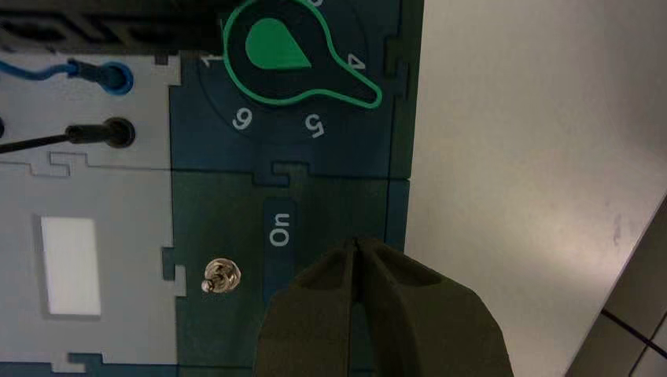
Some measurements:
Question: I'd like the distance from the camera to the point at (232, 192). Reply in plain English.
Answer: Somewhere near 6.1 inches.

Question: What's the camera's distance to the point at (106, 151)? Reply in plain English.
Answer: Somewhere near 5.9 inches.

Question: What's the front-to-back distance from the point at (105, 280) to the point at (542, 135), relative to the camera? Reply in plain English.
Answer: About 3.3 inches.

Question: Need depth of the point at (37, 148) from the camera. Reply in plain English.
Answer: About 5.9 inches.

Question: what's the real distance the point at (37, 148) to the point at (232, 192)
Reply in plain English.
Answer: Best guess: 3.5 inches.

